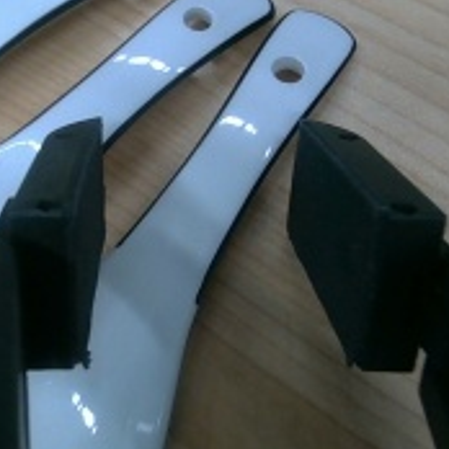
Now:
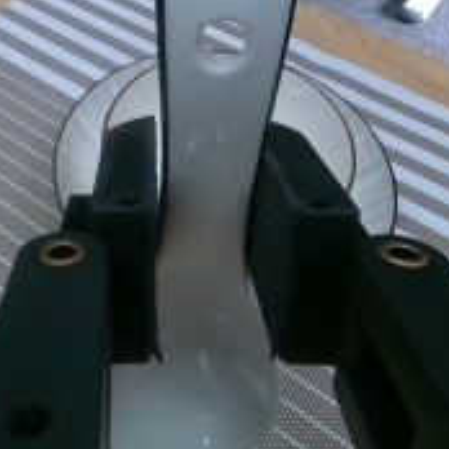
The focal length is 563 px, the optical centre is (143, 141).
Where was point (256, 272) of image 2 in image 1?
on the gripper
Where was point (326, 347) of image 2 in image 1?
on the gripper
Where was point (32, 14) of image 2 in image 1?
out of view
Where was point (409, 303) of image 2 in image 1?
on the gripper
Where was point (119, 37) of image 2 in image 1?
out of view
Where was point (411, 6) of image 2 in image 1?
out of view
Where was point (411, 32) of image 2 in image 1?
out of view
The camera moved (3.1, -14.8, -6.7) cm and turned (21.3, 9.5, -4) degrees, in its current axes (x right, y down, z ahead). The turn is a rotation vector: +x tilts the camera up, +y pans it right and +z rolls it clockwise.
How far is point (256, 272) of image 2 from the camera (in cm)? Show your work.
In image 1: it moves with the camera, so can't triangulate
Estimated depth ≈ 9.2 cm
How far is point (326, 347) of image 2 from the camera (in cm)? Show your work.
In image 1: it moves with the camera, so can't triangulate
Estimated depth ≈ 8.1 cm
